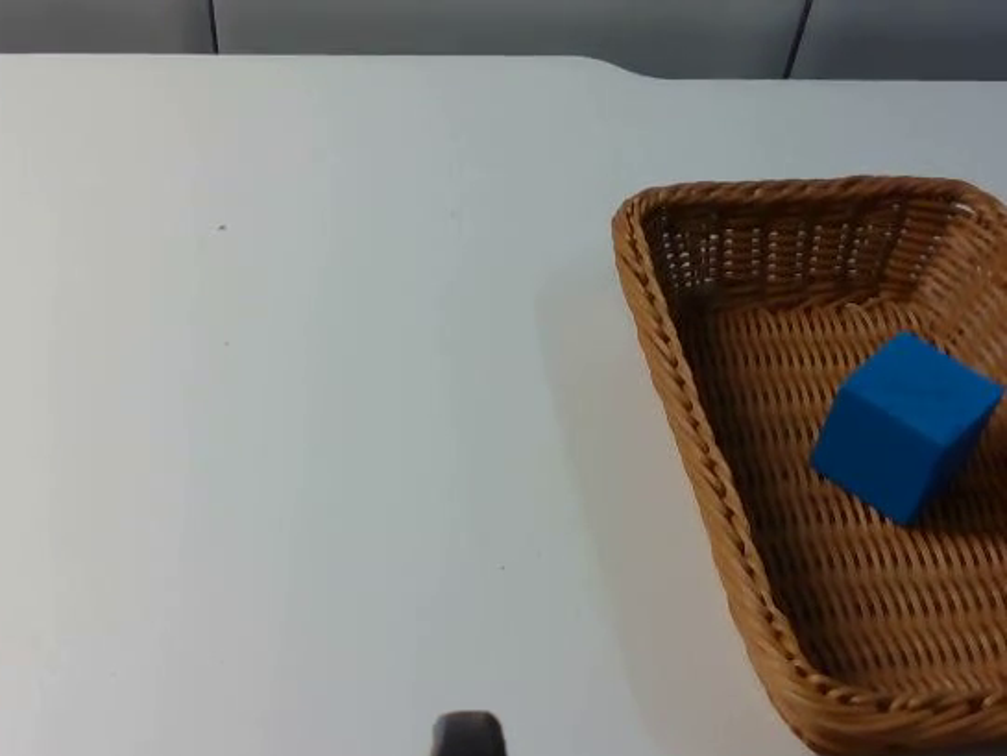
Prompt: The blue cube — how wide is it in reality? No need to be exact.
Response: 6 cm.

